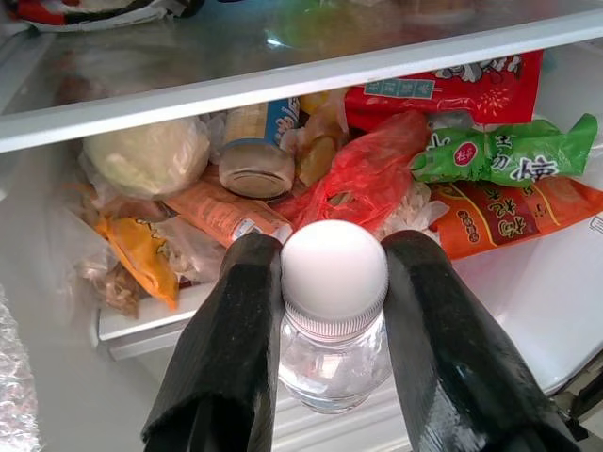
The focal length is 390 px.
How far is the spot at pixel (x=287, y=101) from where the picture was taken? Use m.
approximately 0.387 m

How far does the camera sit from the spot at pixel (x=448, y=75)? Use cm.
approximately 36.5 cm

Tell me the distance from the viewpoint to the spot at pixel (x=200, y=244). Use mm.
approximately 368 mm

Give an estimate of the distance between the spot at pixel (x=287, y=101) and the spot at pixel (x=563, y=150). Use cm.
approximately 25.7 cm

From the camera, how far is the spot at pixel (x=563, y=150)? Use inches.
approximately 13.2 in

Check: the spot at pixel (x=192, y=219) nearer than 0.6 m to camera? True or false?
true

